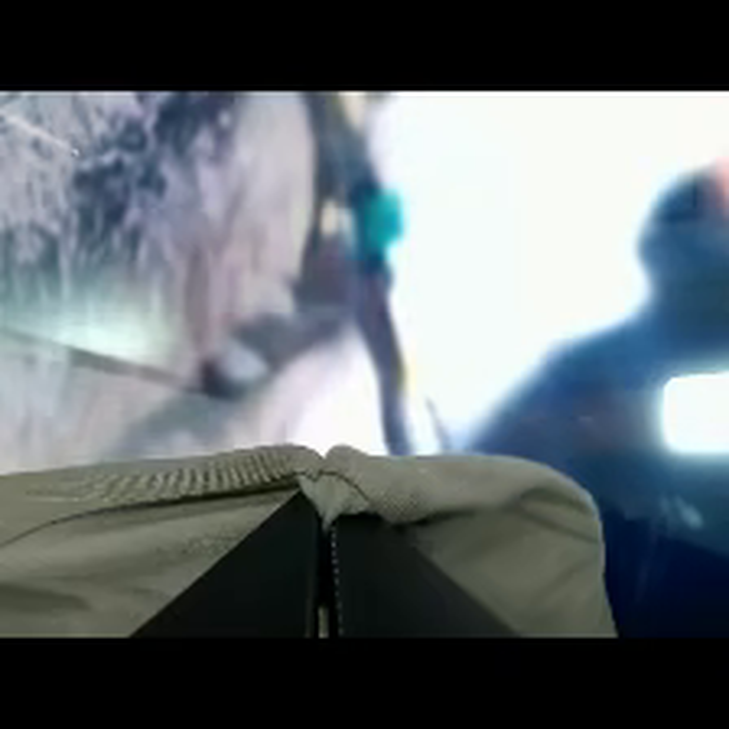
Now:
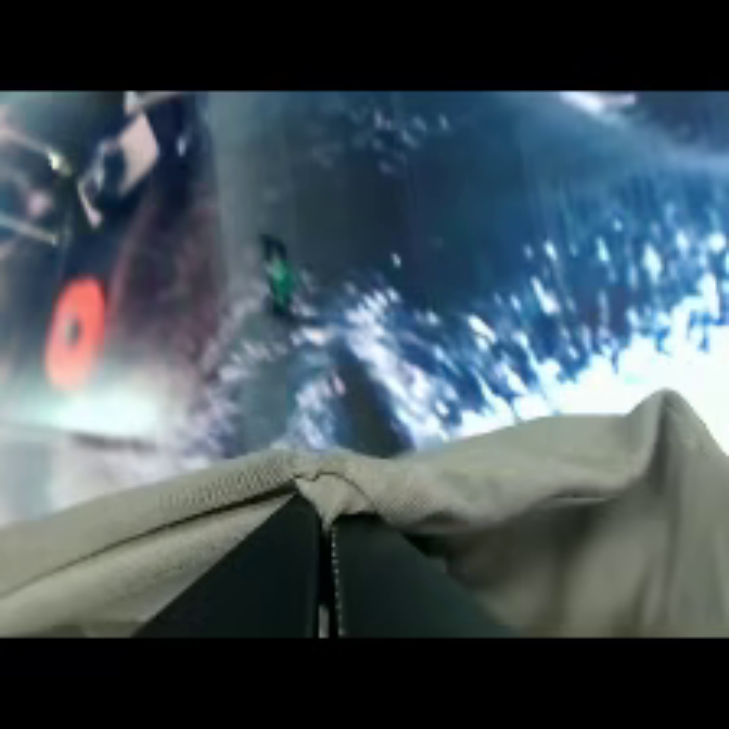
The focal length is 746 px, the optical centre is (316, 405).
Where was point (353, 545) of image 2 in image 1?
on the gripper
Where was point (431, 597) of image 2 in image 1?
on the gripper
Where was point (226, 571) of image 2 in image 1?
on the gripper
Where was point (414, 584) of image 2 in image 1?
on the gripper
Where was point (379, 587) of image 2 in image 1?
on the gripper
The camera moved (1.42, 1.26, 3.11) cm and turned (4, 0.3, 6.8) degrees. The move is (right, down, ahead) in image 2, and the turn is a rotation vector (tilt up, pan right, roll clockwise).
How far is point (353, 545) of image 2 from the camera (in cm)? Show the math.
In image 1: it moves with the camera, so can't triangulate
Depth ~ 15.4 cm
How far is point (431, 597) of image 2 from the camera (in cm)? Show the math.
In image 1: it moves with the camera, so can't triangulate
Depth ~ 13.2 cm
